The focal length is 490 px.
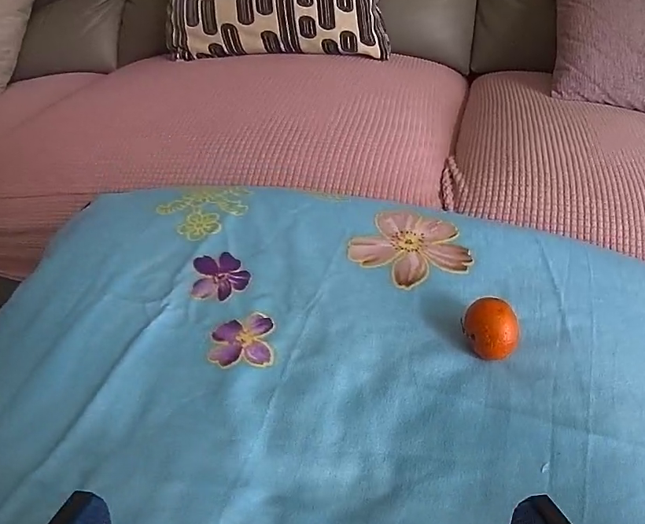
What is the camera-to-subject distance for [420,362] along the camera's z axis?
270mm

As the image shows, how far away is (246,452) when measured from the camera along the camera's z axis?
227 mm

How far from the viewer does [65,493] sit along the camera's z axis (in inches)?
7.95

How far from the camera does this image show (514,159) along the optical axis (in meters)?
0.488

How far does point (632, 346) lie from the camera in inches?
10.66

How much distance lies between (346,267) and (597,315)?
0.587 feet

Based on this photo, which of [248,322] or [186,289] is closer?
[248,322]

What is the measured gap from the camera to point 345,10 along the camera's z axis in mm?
722

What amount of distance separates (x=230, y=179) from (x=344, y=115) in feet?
0.561

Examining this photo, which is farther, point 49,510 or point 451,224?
point 451,224

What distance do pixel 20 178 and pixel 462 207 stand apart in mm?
576

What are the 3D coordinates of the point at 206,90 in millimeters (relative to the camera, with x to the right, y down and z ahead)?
(-162, -253, 654)

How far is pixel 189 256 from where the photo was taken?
34.7 centimetres

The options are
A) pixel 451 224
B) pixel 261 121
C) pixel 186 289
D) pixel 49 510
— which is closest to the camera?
pixel 49 510

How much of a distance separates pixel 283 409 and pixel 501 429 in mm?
118

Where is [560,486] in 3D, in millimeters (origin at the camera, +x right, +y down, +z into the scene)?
(123, 108, 204)

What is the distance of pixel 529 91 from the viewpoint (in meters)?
0.676

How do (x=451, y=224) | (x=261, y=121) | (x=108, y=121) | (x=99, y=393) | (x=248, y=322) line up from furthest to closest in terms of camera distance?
(x=108, y=121) → (x=261, y=121) → (x=451, y=224) → (x=248, y=322) → (x=99, y=393)

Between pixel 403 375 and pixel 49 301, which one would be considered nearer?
pixel 403 375

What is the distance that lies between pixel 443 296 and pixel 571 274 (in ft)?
0.345

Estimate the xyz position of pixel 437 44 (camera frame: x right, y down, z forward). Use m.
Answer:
(0.215, -0.420, 0.836)

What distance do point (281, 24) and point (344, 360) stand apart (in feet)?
2.135

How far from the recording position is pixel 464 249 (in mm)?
345
